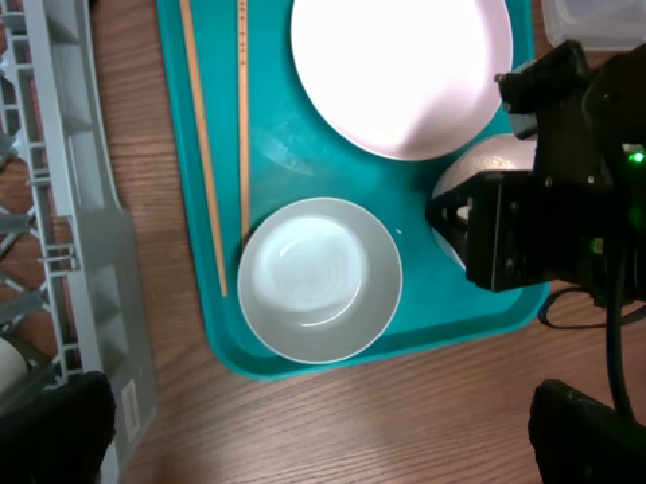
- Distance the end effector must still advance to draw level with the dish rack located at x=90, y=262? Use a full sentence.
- Along where the gripper points, the separation between its tips and the dish rack located at x=90, y=262 is 13.9 cm.
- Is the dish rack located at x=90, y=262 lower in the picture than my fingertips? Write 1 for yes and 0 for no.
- 0.
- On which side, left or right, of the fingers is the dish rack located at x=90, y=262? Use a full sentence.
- From the hand's current position, the dish rack located at x=90, y=262 is to the left.
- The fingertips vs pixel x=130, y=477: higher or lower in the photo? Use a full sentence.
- The fingertips are higher in the photo.
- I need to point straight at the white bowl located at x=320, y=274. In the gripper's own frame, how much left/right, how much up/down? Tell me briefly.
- Shift 0.3 cm left and 10.7 cm down.
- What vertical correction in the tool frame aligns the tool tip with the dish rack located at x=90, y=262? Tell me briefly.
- Move the gripper 4.3 cm down.
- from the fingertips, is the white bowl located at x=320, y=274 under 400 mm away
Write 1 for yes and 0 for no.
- 1
